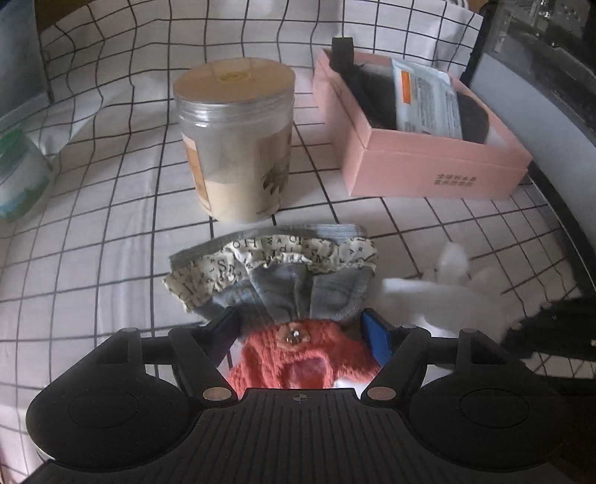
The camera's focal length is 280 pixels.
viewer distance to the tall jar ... 141 mm
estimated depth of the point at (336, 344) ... 126 mm
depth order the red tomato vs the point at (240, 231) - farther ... can't see any red tomato
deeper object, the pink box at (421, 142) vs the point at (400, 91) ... the point at (400, 91)
